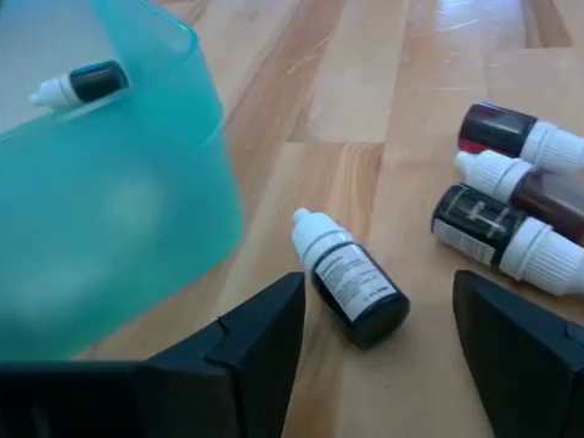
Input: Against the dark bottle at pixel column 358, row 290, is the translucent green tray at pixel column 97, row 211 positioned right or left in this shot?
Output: left
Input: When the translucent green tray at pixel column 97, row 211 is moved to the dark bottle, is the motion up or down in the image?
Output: down
